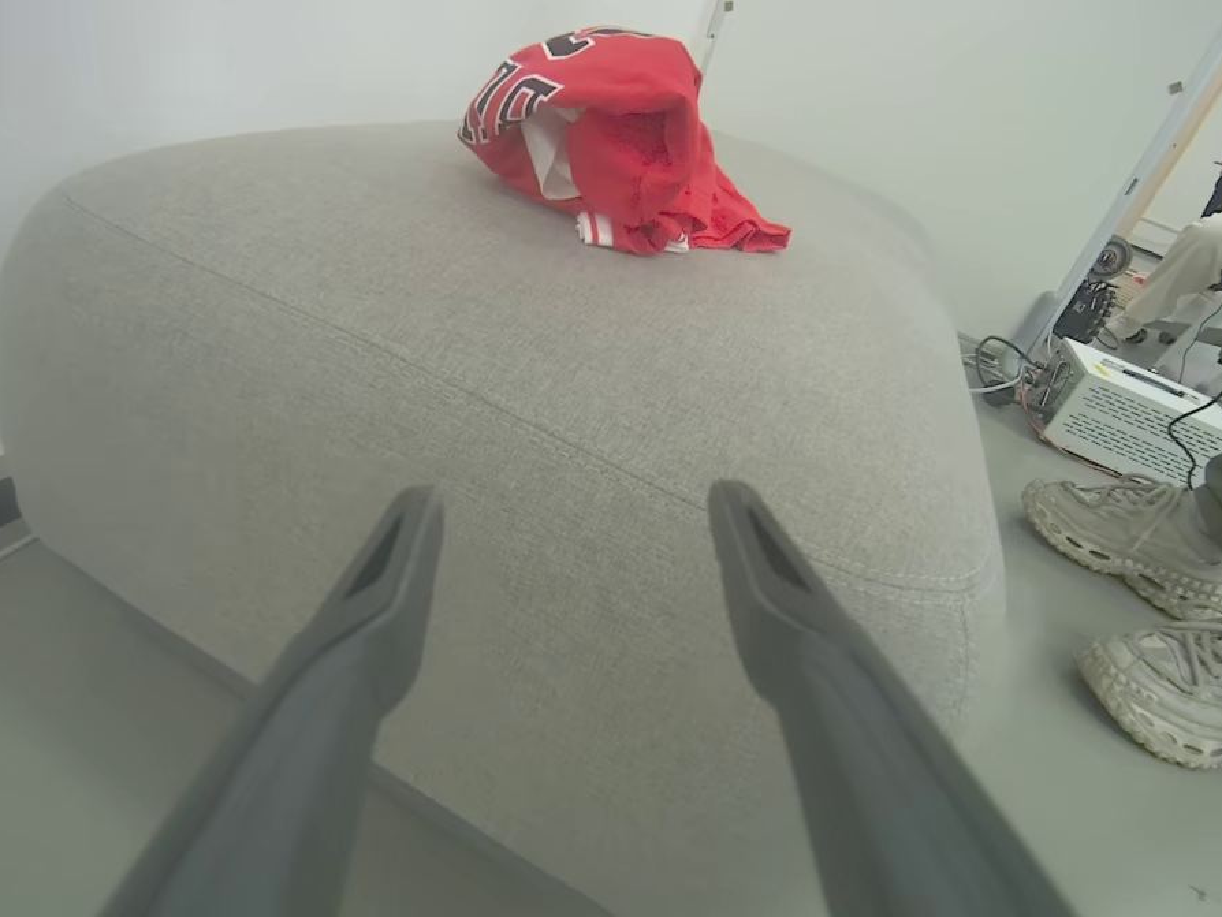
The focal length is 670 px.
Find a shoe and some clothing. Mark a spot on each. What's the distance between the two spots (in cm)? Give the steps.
Shoe: pixel (1124, 525), depth ~ 90.4 cm
Clothing: pixel (582, 129), depth ~ 34.1 cm
Gap across the image ~ 79.1 cm
Depth gap = 90.4 - 34.1 = 56.3 cm
Straight-line distance = sqrt(gap across the image**2 + depth gap**2) = sqrt(79.1**2 + 56.3**2) = 97.1 cm
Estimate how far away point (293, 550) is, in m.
0.314
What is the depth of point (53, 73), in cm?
43.9
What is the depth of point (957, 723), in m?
0.258
